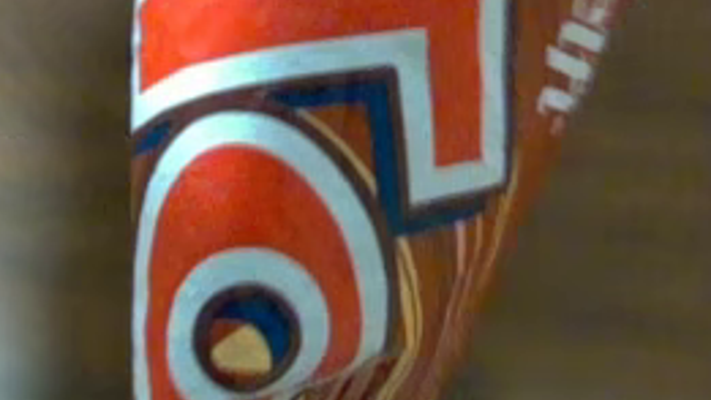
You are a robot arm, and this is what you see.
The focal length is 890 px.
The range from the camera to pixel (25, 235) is 10.0 centimetres.
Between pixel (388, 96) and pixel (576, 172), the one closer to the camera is pixel (388, 96).
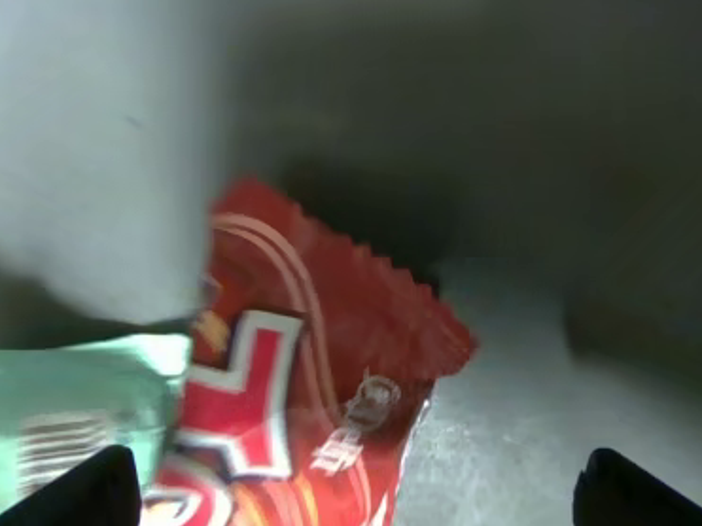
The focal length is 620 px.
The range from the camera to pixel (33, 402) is 11.0 centimetres.
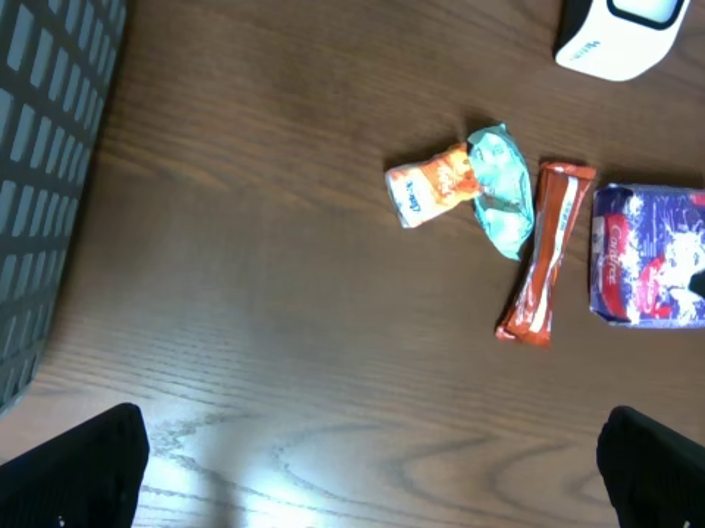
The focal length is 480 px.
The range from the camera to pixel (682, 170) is 48.8 centimetres.
